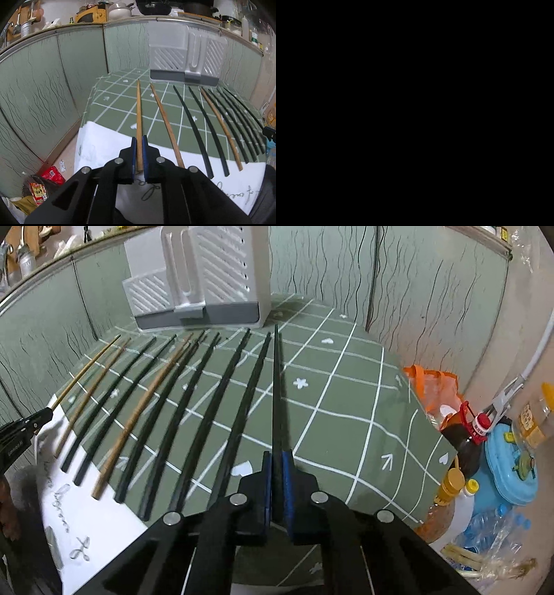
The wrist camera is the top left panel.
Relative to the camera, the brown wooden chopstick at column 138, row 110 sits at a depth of 186 mm.
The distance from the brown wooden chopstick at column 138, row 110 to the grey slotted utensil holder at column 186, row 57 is 208 mm.
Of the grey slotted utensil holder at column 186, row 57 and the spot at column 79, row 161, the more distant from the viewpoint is the grey slotted utensil holder at column 186, row 57.
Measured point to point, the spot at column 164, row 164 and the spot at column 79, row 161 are 131 mm apart.
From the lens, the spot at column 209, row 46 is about 196 mm away.
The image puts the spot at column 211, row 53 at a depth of 209 mm.
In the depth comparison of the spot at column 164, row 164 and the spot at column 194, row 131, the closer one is the spot at column 164, row 164.
